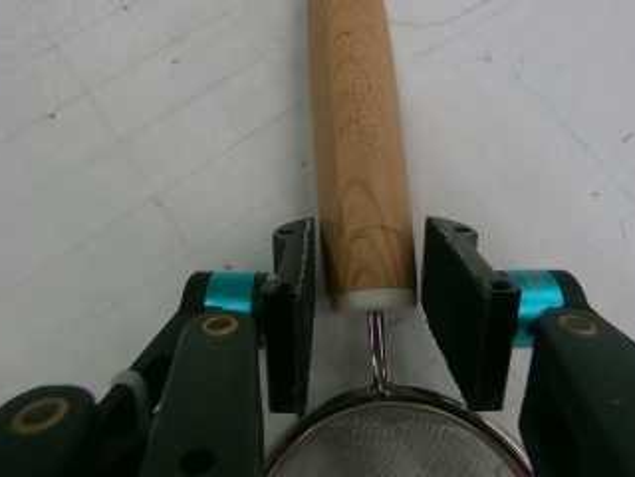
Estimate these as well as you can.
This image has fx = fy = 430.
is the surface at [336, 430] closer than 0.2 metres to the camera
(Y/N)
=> Y.
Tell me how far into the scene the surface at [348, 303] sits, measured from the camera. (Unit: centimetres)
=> Maybe 8.9 centimetres.
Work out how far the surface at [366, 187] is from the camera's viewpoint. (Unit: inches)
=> 3.6 inches.
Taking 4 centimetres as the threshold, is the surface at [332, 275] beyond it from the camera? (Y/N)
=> Y.
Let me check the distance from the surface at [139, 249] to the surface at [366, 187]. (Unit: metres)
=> Close to 0.063 metres.
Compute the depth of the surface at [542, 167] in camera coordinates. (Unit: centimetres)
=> 12.1 centimetres, roughly.
